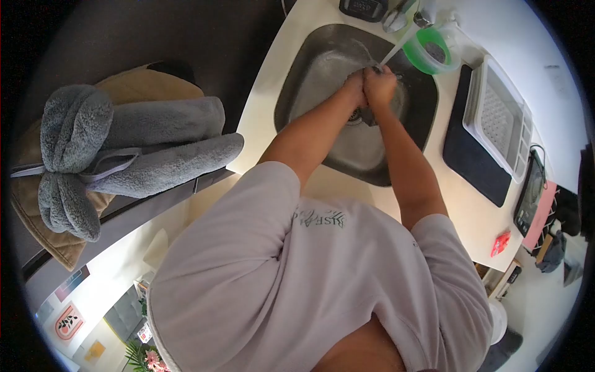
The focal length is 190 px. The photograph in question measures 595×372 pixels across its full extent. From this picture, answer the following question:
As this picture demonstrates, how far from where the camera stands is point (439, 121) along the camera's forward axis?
0.377 meters

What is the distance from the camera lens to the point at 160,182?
0.159 meters

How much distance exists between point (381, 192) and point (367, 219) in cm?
22.4

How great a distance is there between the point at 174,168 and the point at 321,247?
0.567ft

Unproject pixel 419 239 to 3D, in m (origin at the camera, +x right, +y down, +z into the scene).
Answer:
(0.175, 0.068, 0.241)

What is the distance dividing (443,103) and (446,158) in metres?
0.148

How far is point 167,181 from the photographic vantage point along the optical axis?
173mm

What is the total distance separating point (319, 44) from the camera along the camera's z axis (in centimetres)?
44.4

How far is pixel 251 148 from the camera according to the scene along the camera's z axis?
42.7 cm

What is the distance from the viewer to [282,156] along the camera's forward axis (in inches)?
11.39

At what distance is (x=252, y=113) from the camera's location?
1.329 ft

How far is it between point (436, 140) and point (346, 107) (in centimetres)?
27.0

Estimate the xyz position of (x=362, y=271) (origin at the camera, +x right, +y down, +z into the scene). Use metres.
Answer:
(0.066, 0.086, 0.189)

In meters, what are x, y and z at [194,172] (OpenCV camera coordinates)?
(-0.138, -0.027, 0.215)

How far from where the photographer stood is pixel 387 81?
0.318 m

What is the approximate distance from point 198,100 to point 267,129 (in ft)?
0.731

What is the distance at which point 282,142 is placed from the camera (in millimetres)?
291
